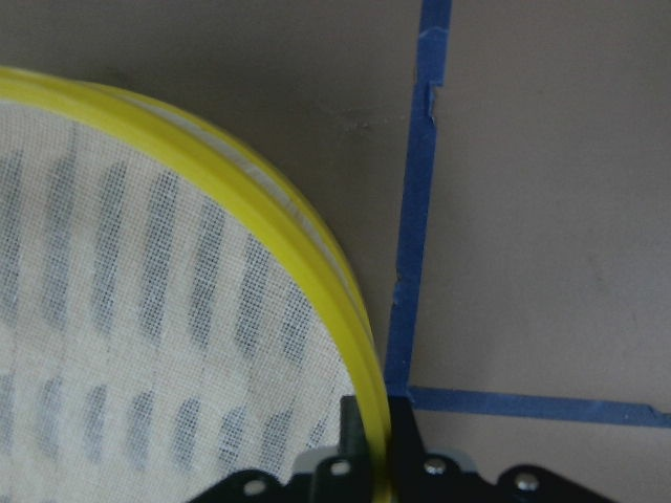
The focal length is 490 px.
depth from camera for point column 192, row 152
Its depth is about 12.4 cm.
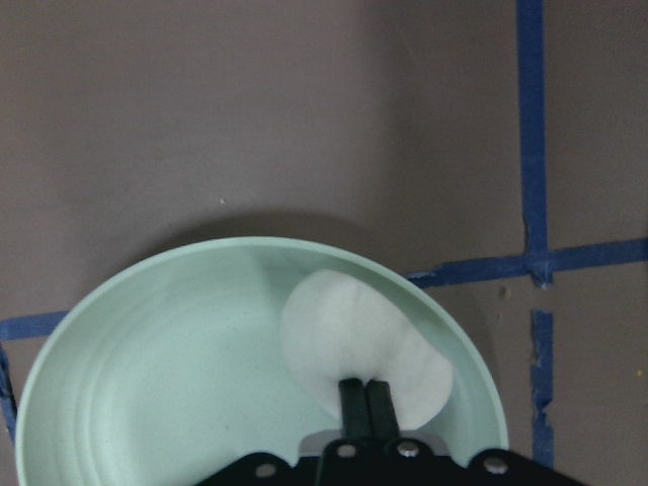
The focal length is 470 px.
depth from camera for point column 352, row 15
Its depth is about 17.6 cm.
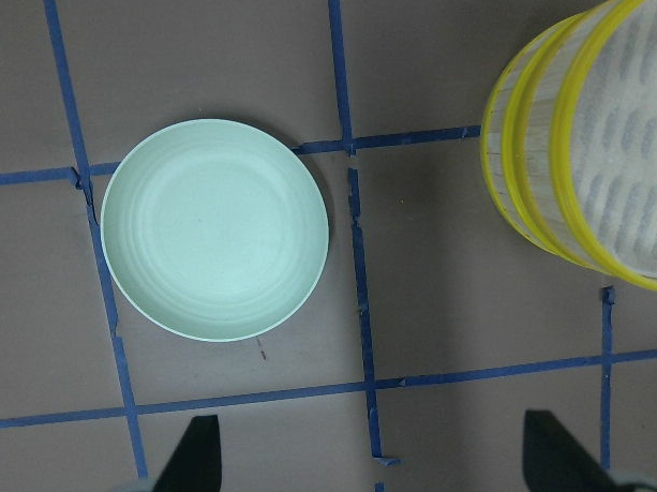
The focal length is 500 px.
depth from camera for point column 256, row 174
Its depth is about 45.2 cm.
